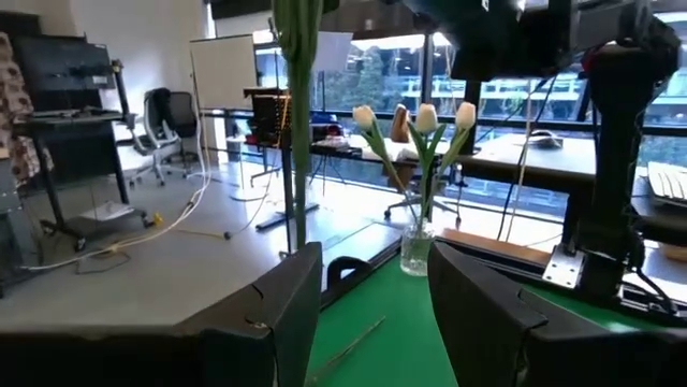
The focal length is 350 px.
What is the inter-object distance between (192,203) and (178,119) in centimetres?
151.5

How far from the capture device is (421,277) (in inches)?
26.25

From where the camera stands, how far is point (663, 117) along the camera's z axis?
249.0 centimetres

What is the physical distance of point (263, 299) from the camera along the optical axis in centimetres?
6.9

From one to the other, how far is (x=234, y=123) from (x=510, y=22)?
4.536m

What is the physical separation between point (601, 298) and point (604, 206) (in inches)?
6.45

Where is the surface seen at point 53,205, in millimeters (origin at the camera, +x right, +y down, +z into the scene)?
(-2217, 65, 2592)

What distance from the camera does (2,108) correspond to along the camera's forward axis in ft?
7.886

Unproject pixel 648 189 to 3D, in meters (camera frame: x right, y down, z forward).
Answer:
(0.797, -0.020, 0.905)

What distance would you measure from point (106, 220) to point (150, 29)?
2.668 metres

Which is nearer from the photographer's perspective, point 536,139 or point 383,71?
point 536,139

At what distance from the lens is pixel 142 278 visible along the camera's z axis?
2.198 m

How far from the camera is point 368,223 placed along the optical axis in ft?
10.440

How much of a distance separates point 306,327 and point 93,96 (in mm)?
3299

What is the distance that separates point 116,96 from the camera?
110.60 inches

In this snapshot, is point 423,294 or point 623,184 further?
point 423,294

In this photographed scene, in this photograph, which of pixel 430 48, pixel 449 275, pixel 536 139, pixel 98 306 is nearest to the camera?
pixel 449 275

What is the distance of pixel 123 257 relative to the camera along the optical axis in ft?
8.135

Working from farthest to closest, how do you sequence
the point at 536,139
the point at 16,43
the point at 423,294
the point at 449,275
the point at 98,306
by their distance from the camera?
the point at 16,43 → the point at 98,306 → the point at 536,139 → the point at 423,294 → the point at 449,275

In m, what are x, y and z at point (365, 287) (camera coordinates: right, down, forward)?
(0.034, 0.165, 0.636)

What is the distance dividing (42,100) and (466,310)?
129.35 inches

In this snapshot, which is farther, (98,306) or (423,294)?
(98,306)

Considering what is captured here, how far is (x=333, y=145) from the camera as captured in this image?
251.1cm
